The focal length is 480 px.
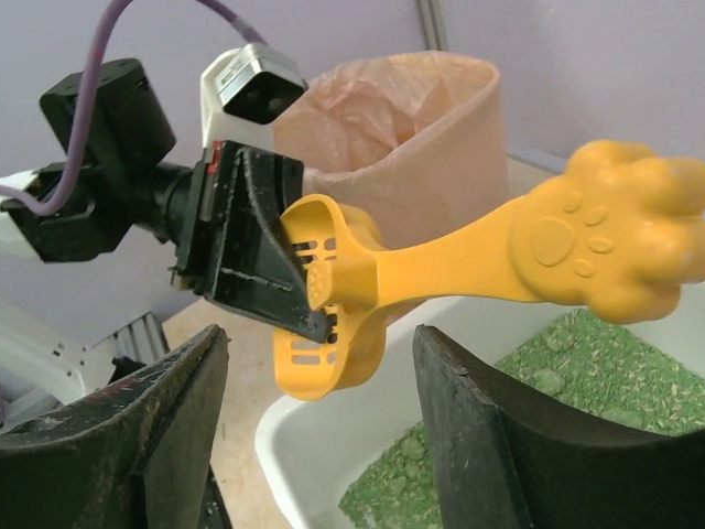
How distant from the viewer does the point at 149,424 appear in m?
0.081

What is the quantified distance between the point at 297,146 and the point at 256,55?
31.7cm

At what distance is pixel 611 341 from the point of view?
21.08 inches

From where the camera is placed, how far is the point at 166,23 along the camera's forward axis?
0.697 metres

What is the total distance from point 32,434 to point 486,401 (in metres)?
0.073

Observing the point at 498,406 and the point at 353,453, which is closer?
the point at 498,406

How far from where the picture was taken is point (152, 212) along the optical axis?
0.331m

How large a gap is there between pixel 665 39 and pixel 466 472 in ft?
2.258

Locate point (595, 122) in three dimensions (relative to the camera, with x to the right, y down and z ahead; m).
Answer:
(0.374, -0.218, 0.744)

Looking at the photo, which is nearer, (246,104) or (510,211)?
(510,211)

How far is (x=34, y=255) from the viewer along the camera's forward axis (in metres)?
0.371

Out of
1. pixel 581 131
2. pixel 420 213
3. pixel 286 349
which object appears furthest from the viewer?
pixel 581 131

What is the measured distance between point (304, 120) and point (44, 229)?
0.337 metres

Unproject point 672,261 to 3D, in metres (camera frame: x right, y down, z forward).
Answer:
(0.063, -0.001, 0.095)

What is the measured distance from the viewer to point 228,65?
0.929ft

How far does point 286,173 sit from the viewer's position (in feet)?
1.002

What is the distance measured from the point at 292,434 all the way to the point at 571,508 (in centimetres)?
42.6

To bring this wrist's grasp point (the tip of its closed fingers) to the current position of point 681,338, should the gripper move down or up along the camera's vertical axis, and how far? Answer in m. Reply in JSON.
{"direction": "down", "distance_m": 0.052}

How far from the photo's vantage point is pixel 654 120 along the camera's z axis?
65.9cm

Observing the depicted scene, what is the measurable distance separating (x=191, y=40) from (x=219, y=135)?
533 mm

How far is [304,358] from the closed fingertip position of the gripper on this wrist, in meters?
0.133

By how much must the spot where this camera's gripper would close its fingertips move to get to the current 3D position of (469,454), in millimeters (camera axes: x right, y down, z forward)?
(31, 15, -57)

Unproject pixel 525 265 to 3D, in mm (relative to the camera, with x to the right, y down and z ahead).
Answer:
(44, 0, 121)

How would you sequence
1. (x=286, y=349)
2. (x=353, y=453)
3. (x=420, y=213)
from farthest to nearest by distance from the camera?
(x=353, y=453)
(x=420, y=213)
(x=286, y=349)

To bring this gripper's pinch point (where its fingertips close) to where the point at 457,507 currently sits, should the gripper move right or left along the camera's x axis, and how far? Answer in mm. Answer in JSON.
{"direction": "right", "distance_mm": 31}

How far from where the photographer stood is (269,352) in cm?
72.4

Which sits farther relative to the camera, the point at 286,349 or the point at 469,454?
the point at 286,349
